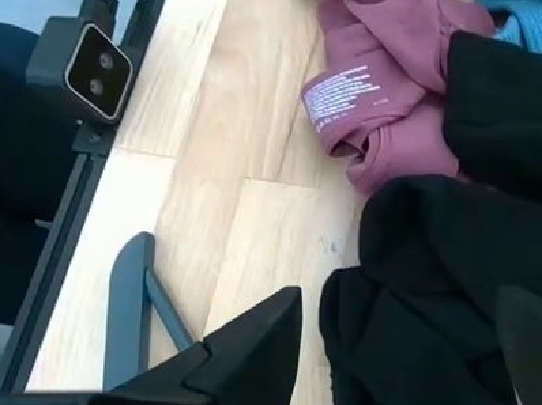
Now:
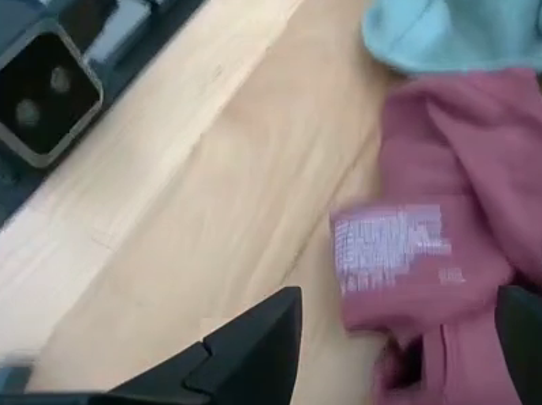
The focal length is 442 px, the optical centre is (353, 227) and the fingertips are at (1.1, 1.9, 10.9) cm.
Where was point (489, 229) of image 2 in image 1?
[399, 66]
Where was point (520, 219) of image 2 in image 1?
[416, 53]
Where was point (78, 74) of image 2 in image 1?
[115, 54]
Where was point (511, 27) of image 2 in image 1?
out of view
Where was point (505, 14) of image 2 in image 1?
out of view
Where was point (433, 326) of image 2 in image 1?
[374, 129]
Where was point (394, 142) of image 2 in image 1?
[330, 32]
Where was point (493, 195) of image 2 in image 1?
[394, 43]
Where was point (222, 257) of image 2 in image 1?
[243, 145]
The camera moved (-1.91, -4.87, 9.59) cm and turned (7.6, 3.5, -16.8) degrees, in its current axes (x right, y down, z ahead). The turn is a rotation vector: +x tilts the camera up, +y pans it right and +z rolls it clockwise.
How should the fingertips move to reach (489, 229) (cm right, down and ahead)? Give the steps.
Match in image 1: (399, 66)
Lens distortion: small
Corrected for the turn = (399, 66) rotated by (-7.6, -3.5, 16.8) degrees = (405, 145)
Shift in x = 405 − 489 = -84 px
Pixels from centre = 405 − 353 = 52 px
Depth = (focal length × move right − pixels from centre × move ahead) / shift = (442 × (-1.91) − 52 × 9.59) / (-84) = (-844.22 − 498.68) / (-84) = -1342.9 / (-84) = 16.0 cm
Right of the camera = (x − centre x) × depth / focal length = (489 − 353) × 16.0 / 442 = 4.9 cm
Down from the camera = (y − centre y) × depth / focal length = (229 − 227) × 16.0 / 442 = 0.1 cm
Offset = (right, down, depth) − fingertips = (4.9, 0.1, 16.0) − (1.1, 1.9, 10.9) = (3.8, -1.8, 5.1) cm
Would closing now pinch that exact spot? no
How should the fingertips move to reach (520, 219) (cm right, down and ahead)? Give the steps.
Match in image 1: (416, 53)
Lens distortion: small
Corrected for the turn = (416, 53) rotated by (-7.6, -3.5, 16.8) degrees = (424, 138)
Shift in x = 424 − 520 = -96 px
Pixels from centre = 424 − 353 = 71 px
Depth = (focal length × move right − pixels from centre × move ahead) / shift = (442 × (-1.91) − 71 × 9.59) / (-96) = (-844.22 − 680.89) / (-96) = -1525.11 / (-96) = 15.9 cm
Right of the camera = (x − centre x) × depth / focal length = (520 − 353) × 15.9 / 442 = 6.0 cm
Down from the camera = (y − centre y) × depth / focal length = (219 − 227) × 15.9 / 442 = -0.3 cm
Offset = (right, down, depth) − fingertips = (6.0, -0.3, 15.9) − (1.1, 1.9, 10.9) = (4.9, -2.2, 5.0) cm
Would closing now pinch that exact spot? no
